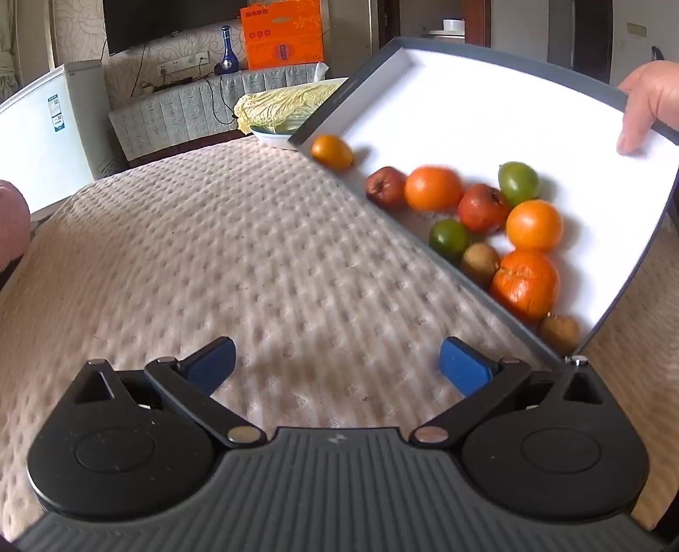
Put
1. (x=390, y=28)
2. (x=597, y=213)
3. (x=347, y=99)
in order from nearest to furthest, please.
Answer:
(x=597, y=213)
(x=347, y=99)
(x=390, y=28)

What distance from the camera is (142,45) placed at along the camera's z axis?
4.380 feet

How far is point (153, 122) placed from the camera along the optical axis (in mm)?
1367

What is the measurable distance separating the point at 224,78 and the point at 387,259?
1617 mm

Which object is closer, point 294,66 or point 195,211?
point 195,211

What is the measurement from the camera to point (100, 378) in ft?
0.241

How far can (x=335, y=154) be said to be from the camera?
296 mm

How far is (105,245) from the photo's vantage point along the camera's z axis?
0.254 metres

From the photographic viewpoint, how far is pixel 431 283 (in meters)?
0.195

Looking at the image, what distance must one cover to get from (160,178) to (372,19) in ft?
6.680

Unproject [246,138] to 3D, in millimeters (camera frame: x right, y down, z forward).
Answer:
(-146, -203, 462)

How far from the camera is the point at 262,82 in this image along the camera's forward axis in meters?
1.420

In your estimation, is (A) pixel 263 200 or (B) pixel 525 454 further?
(A) pixel 263 200

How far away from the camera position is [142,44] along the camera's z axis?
1.299 m

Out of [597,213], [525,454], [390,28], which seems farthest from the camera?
[390,28]

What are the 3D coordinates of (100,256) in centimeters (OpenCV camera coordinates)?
(-22.7, -0.9, 24.0)

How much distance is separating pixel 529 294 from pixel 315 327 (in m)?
0.119

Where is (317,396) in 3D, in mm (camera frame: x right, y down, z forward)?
(-10, 61, 140)

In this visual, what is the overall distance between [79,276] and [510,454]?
320mm

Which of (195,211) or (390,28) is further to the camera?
(390,28)

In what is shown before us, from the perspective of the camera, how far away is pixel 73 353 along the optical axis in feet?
0.505

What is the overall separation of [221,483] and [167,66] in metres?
2.222

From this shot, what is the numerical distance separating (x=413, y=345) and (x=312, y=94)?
0.360 metres
